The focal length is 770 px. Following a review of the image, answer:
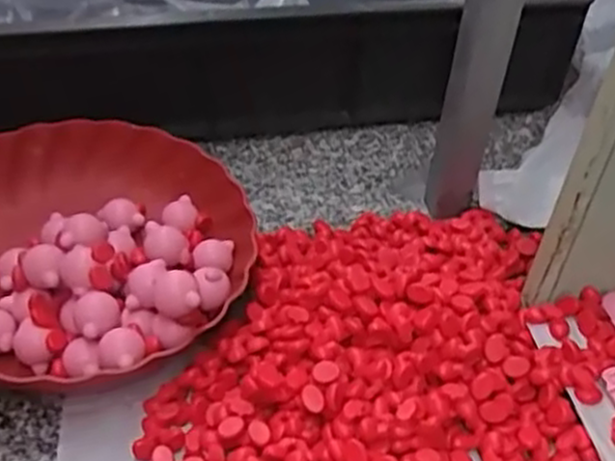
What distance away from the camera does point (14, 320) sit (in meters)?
0.50

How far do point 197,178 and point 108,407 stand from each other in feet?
0.67

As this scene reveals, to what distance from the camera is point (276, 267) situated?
0.58 metres

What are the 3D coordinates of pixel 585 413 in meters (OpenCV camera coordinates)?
(0.174, 0.115, 0.483)

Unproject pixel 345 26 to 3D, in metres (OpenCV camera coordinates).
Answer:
(0.031, -0.169, 0.638)

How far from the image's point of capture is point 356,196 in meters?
0.66

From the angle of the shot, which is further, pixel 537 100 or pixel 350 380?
pixel 537 100

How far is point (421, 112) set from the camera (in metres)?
0.75

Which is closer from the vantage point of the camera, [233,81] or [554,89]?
[233,81]

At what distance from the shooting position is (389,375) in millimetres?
468

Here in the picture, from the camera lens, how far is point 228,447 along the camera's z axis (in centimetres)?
44.9

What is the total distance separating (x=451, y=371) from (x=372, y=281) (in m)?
0.08

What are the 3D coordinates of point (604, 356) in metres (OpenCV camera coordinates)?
(0.191, 0.081, 0.497)

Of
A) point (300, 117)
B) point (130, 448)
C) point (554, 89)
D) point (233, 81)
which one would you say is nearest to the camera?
point (130, 448)

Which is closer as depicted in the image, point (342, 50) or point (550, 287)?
point (550, 287)

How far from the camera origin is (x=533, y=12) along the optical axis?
0.71 m

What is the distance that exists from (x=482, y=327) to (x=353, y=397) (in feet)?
0.34

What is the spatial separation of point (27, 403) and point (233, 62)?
0.30 meters

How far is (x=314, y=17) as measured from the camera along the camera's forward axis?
626 mm

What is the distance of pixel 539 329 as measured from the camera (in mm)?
539

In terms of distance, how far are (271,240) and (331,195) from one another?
92 millimetres

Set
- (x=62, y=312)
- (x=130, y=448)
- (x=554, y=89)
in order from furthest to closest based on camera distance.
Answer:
1. (x=554, y=89)
2. (x=62, y=312)
3. (x=130, y=448)

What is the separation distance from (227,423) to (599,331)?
253 millimetres
